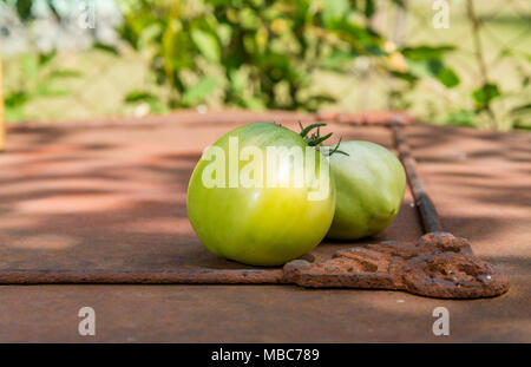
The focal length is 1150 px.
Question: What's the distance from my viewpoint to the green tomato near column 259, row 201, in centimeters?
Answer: 56.4 cm

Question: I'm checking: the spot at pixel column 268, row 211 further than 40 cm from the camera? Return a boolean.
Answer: true

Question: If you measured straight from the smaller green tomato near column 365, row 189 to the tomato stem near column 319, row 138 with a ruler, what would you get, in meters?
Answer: 0.049 m

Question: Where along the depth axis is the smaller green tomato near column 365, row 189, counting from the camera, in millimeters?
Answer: 622 mm

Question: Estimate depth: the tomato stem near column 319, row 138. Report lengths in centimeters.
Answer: 59.0 cm

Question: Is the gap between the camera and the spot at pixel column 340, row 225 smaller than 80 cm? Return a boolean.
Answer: true

